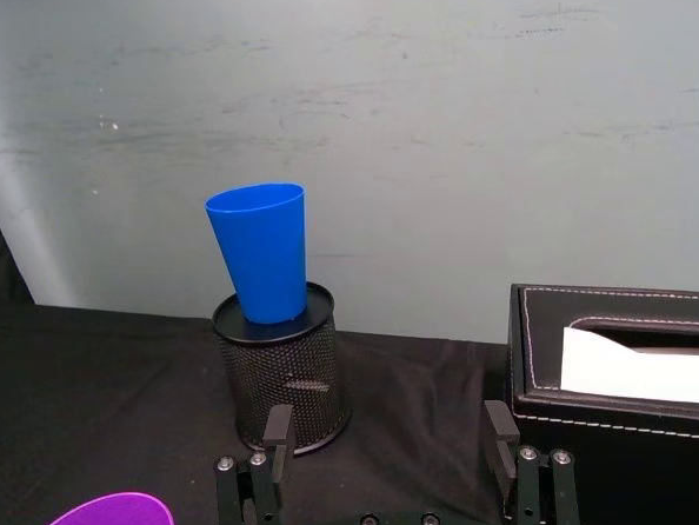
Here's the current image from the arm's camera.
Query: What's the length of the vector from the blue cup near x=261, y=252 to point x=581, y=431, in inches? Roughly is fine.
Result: Somewhere around 8 in.
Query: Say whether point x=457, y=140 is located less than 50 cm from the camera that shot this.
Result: No.
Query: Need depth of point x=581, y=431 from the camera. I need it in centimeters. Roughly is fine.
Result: Close to 22 cm.
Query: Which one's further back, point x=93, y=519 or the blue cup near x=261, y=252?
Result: The blue cup near x=261, y=252 is further away.
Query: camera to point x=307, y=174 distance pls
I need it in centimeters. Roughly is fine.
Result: It's 73 cm away.
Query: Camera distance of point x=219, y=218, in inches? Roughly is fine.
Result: I'd say 11 in.
